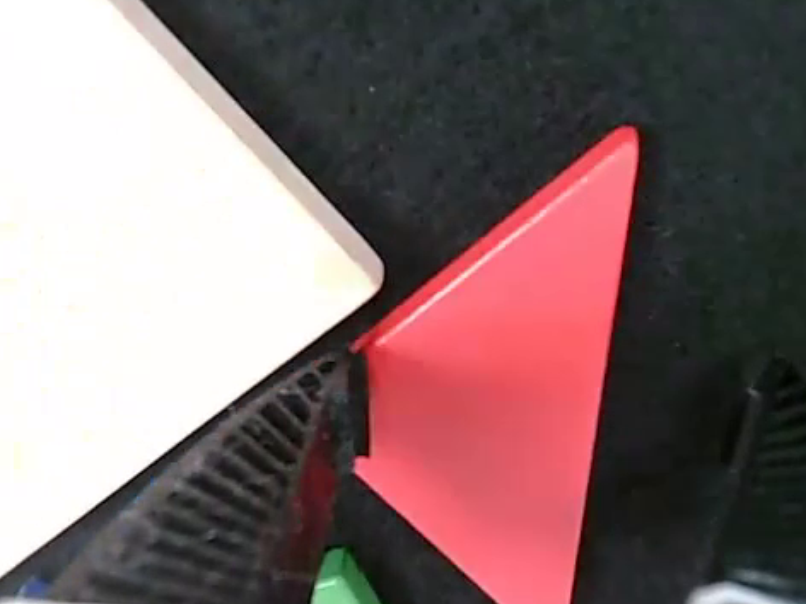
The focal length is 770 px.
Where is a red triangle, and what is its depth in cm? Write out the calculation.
Pixel: (485, 367)
Edges: (366, 356), (600, 391)
Size in the image = √((600 − 366)² + (391 − 356)²) = 237 px
Actual size ≈ 4.0 cm
Depth = focal length × actual size ÷ size in the image = 770 × 4.0 ÷ 237 = 13.0 cm
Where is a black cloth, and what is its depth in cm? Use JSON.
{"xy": [436, 34], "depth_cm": 10.6}
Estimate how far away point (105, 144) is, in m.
0.112
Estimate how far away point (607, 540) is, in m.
0.143
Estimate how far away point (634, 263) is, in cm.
12.1
